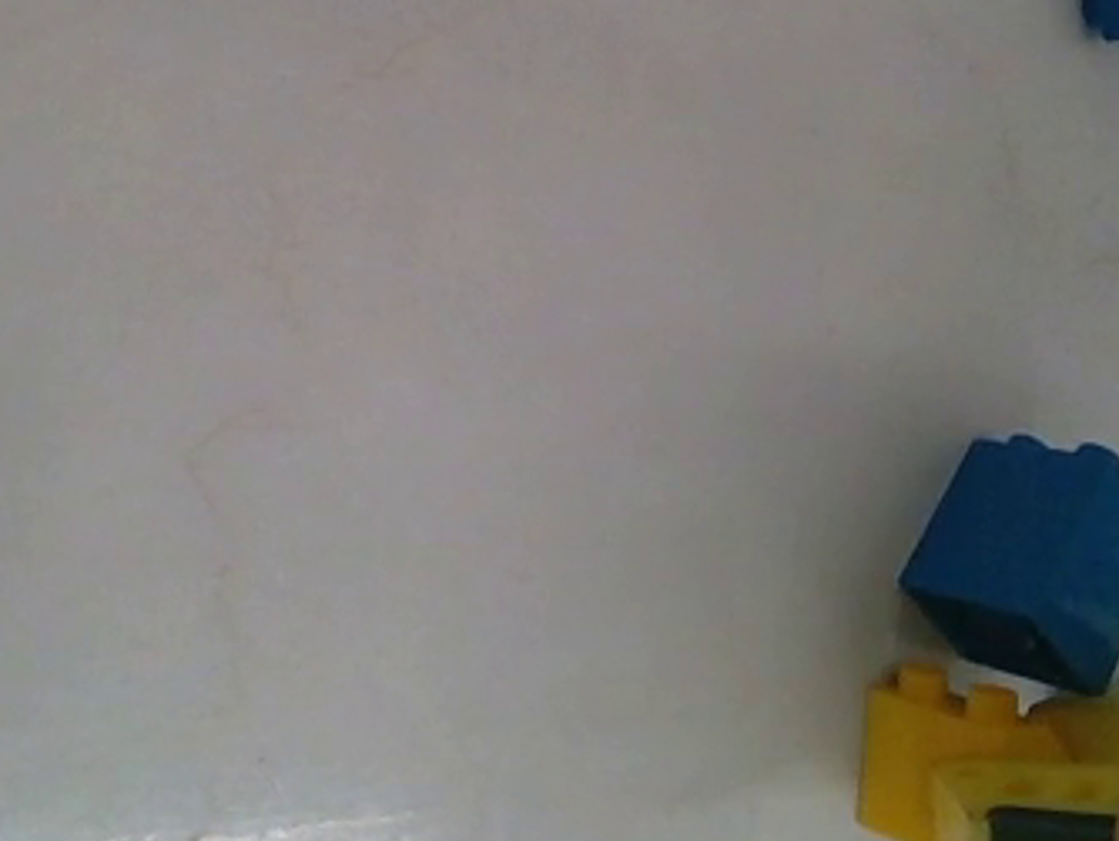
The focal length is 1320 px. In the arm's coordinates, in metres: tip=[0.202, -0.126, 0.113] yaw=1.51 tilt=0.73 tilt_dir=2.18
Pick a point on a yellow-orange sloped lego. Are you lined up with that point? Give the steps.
Yellow-orange sloped lego: pixel (926, 745)
Where the gripper would land if lowered straight down: (35, 557)
Error right in the picture: about 0.168 m
Error up in the picture: about -0.057 m
Picture right, in the arm's axes = (cos(yaw), sin(yaw)) = (cos(1.51), sin(1.51)) = (0.061, 0.998)
Picture up, in the arm's axes = (-sin(yaw), cos(yaw)) = (-0.998, 0.061)
Move = error right * picture right + error up * picture up = 0.168 * (0.061, 0.998) + (-0.057) * (-0.998, 0.061) = (0.067, 0.164) m
New position = tip + move = (0.202, -0.126) + (0.067, 0.164) = (0.269, 0.038) m
Length of the move = sqrt(0.067^2 + 0.164^2) = 0.177 m
Lined up (within 0.02 m)? 0.177 >= 0.02, so no
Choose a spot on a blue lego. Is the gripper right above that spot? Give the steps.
Blue lego: pixel (1036, 554)
Where the gripper would land if lowered straight down: (35, 557)
Error right in the picture: about 0.187 m
Error up in the picture: about -0.020 m
Picture right, in the arm's axes = (cos(yaw), sin(yaw)) = (cos(1.51), sin(1.51)) = (0.061, 0.998)
Picture up, in the arm's axes = (-sin(yaw), cos(yaw)) = (-0.998, 0.061)
Move = error right * picture right + error up * picture up = 0.187 * (0.061, 0.998) + (-0.020) * (-0.998, 0.061) = (0.031, 0.185) m
New position = tip + move = (0.202, -0.126) + (0.031, 0.185) = (0.233, 0.059) m
Length of the move = sqrt(0.031^2 + 0.185^2) = 0.188 m
Lined up (within 0.02 m)? 0.188 >= 0.02, so no
